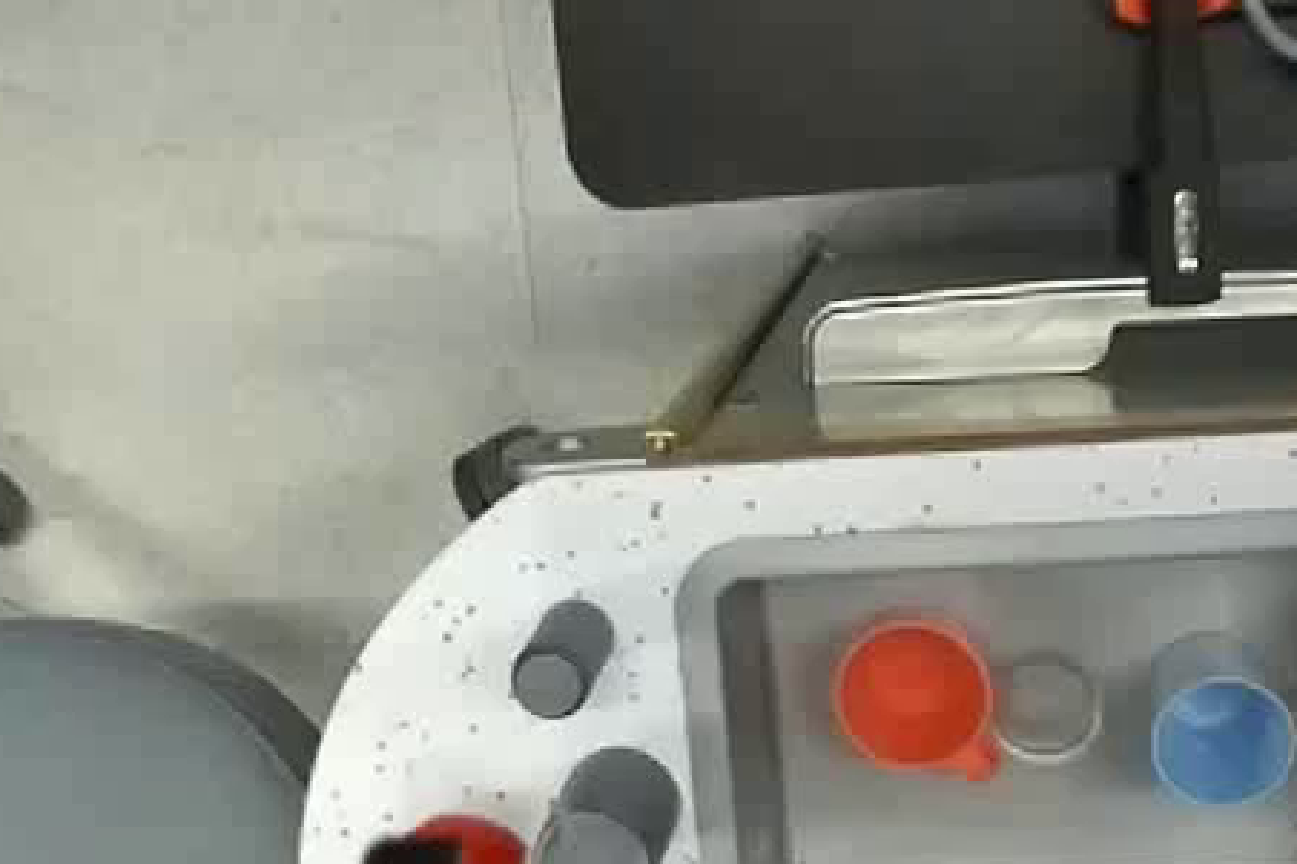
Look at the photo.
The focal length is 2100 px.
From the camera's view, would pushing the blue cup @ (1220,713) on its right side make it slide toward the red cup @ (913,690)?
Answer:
yes
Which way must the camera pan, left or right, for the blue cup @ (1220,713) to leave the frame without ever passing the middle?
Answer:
left
